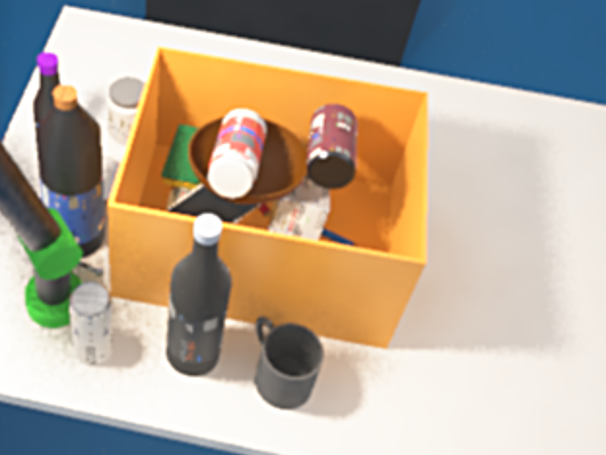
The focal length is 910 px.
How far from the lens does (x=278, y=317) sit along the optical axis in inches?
50.70

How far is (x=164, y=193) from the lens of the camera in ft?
4.64

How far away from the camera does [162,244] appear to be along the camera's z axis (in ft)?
3.86

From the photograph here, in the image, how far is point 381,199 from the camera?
147.6 cm

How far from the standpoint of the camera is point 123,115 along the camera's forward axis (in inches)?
55.10

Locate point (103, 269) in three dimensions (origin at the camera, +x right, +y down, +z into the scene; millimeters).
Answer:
(-292, 63, 1322)

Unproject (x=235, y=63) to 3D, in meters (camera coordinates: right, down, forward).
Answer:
(-0.097, -0.239, 1.307)

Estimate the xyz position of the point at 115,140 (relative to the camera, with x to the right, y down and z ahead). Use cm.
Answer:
(-30.6, -14.0, 145.5)

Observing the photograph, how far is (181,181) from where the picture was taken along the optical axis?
4.402 ft

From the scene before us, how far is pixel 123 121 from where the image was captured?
4.628 ft

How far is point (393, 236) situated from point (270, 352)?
273 mm

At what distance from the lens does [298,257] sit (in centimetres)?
116.6

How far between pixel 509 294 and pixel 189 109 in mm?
558

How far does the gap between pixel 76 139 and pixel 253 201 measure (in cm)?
24.8

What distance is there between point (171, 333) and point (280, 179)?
27.0cm

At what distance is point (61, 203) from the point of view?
3.974 feet
